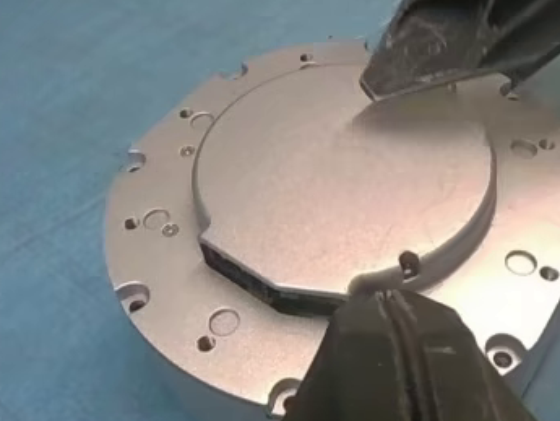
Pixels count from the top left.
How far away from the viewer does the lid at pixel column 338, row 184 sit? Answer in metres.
The lid at pixel column 338, row 184 sits about 0.120m away.

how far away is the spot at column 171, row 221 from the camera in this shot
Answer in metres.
The spot at column 171, row 221 sits about 0.130m away.

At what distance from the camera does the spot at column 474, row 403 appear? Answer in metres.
0.066m.

